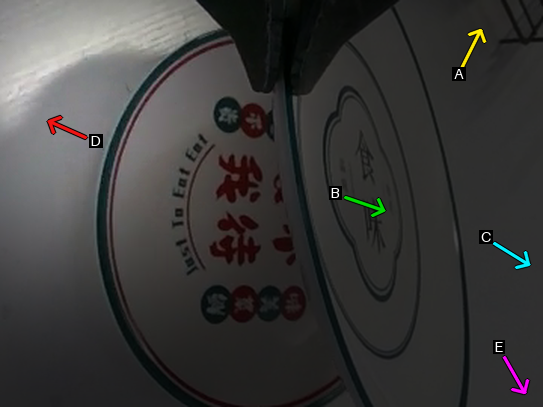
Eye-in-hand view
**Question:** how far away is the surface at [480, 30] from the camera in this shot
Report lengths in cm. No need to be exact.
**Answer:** 41 cm.

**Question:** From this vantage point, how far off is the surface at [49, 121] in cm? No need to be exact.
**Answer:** 22 cm.

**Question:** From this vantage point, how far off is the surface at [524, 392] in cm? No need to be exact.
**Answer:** 42 cm.

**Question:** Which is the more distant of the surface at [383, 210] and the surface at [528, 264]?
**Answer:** The surface at [528, 264].

